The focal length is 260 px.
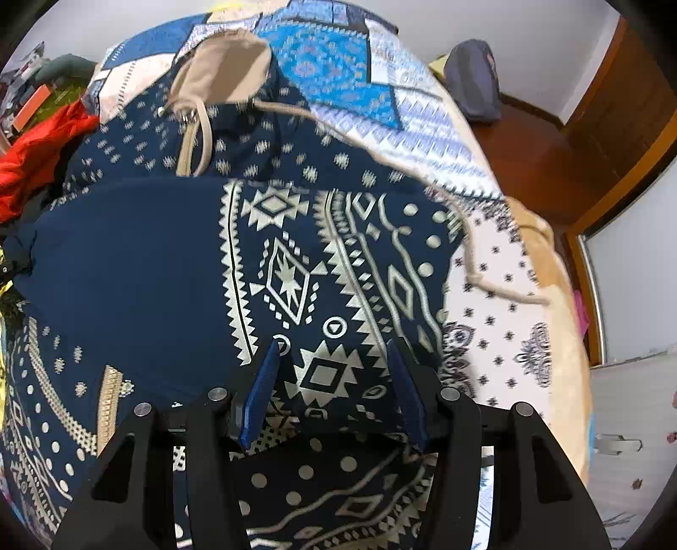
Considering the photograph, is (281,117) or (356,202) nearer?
(356,202)

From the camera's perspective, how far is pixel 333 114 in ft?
0.77

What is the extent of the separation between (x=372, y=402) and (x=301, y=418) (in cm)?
3.5

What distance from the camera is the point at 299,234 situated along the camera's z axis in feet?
0.46

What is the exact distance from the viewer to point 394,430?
0.360 ft

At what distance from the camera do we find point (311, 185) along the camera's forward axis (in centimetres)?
18.0

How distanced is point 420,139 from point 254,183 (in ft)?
0.67

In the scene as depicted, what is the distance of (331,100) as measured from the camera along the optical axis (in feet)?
0.86

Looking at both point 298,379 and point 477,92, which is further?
point 477,92

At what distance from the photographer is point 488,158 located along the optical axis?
0.87m

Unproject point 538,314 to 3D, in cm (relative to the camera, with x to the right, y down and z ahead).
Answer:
(15.2, 2.4, 14.6)

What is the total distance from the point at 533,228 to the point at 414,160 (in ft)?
0.45

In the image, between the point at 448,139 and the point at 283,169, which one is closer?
the point at 283,169

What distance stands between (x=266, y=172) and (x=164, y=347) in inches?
5.44

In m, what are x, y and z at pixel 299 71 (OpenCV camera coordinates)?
(-0.045, -0.302, 0.286)

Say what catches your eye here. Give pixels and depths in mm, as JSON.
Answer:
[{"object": "drawstring", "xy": [503, 292], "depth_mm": 154}, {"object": "navy hooded jacket", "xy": [169, 275], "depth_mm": 132}, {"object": "wooden floor", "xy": [529, 148], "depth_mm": 940}, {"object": "grey bag", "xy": [474, 81], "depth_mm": 792}]

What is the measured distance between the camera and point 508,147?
91.6 cm

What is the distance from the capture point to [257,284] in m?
0.13
